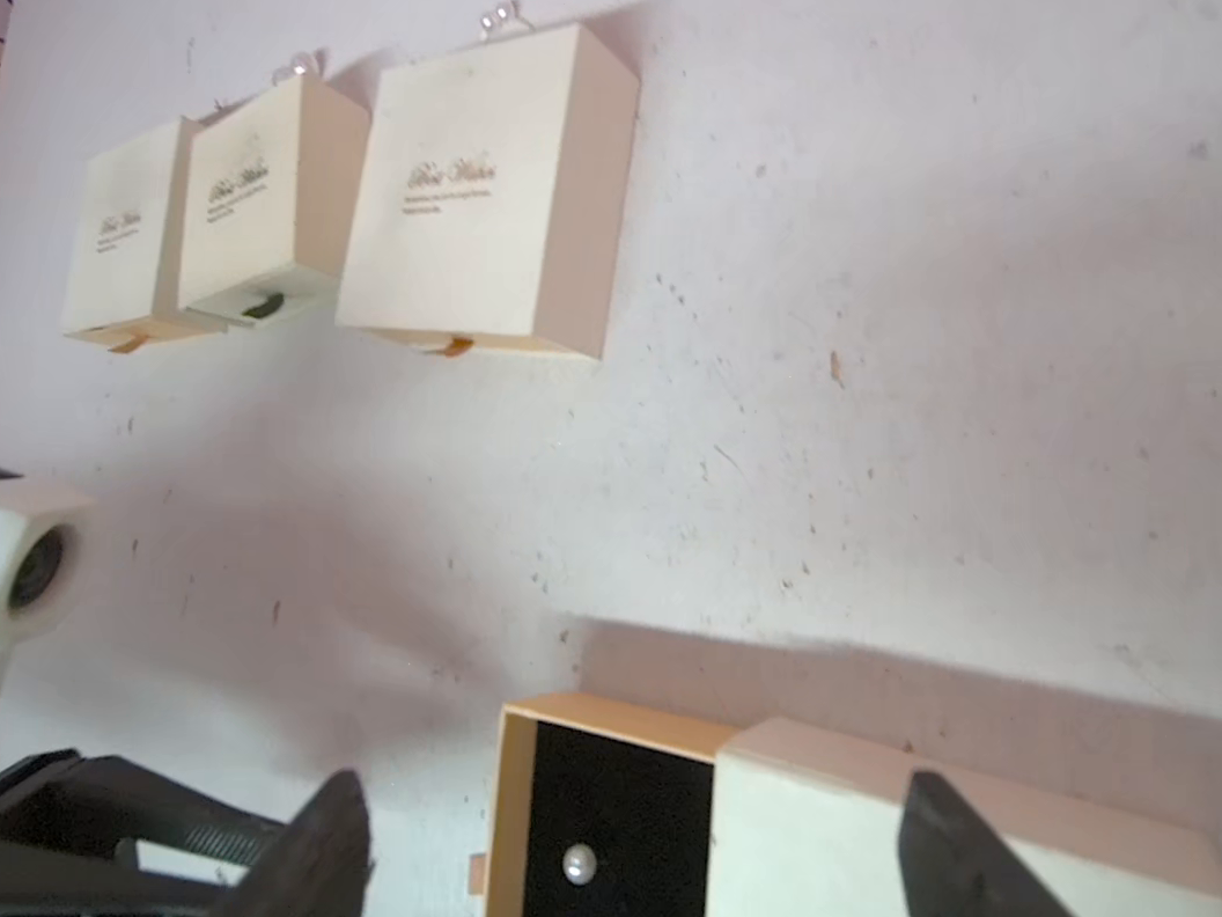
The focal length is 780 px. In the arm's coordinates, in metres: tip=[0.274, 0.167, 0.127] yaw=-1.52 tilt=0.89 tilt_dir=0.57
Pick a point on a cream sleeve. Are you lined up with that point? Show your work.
Cream sleeve: at (818, 881)
Where the gripper would land, going straight down: (886, 715)
Offset right in the picture ~ -0.007 m
Offset up in the picture ~ -0.027 m
Picture right, in the arm's axes = (cos(yaw), sin(yaw)) = (cos(-1.52), sin(-1.52)) = (0.051, -0.999)
Picture up, in the arm's axes = (-sin(yaw), cos(yaw)) = (0.999, 0.051)
Move = offset right * picture right + offset up * picture up = -0.007 * (0.051, -0.999) + (-0.027) * (0.999, 0.051) = (-0.027, 0.006) m
Goal = tip + move = (0.274, 0.167) + (-0.027, 0.006) = (0.247, 0.173) m
Distance to move = sqrt((-0.027)**2 + 0.006**2) = 0.028 m
Lined up (within 0.02 m)? 0.028 >= 0.02, so no
